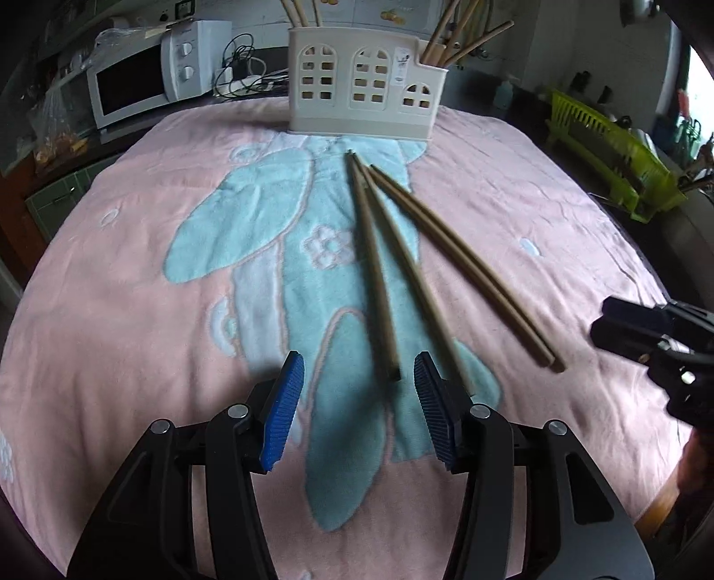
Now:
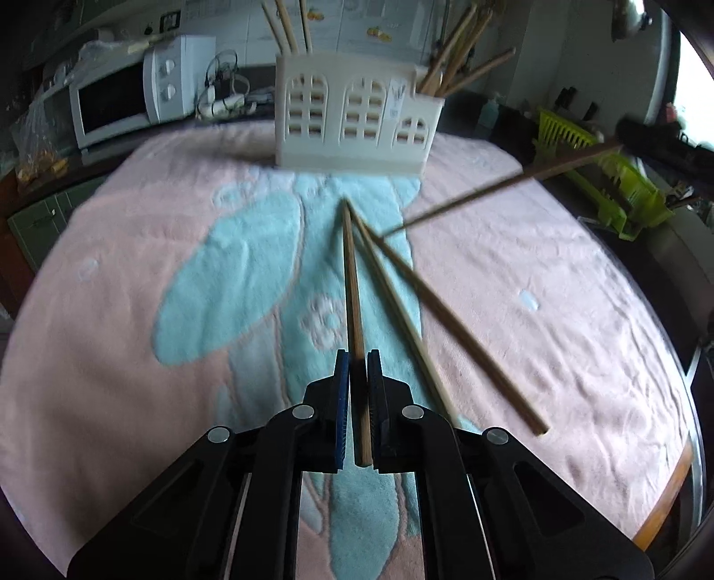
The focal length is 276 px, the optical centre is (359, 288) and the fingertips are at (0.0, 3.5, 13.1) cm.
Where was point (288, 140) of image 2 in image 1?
[300, 105]
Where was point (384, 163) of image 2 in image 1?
[391, 125]
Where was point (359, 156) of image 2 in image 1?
[367, 119]
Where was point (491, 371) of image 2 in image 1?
[493, 301]
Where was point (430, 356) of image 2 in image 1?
[425, 279]
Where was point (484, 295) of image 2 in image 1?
[483, 236]
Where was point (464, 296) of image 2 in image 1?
[463, 234]
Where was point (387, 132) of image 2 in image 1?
[393, 97]
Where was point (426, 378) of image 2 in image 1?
[420, 298]
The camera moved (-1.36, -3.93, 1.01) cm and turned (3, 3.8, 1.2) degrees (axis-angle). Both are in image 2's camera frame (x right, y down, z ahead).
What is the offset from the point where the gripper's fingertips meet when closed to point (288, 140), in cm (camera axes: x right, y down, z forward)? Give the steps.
Same point in image 1: (300, 105)
Lens distortion: too large to triangulate
Depth ≈ 27.1 cm
Right of the camera ≈ -8.1 cm
Down from the camera ≈ -16.7 cm
Offset = (right, down, depth) - fingertips = (-8.1, -16.7, 27.1) - (0.0, 3.5, 13.1) = (-8.1, -20.2, 14.0) cm
Between the fingers? no
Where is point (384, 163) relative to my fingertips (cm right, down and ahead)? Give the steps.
Same point in image 1: (391, 125)
Lens distortion: too large to triangulate
Depth ≈ 30.7 cm
Right of the camera ≈ 2.9 cm
Down from the camera ≈ -15.0 cm
Offset = (right, down, depth) - fingertips = (2.9, -15.0, 30.7) - (0.0, 3.5, 13.1) = (2.9, -18.5, 17.6) cm
Between the fingers? no
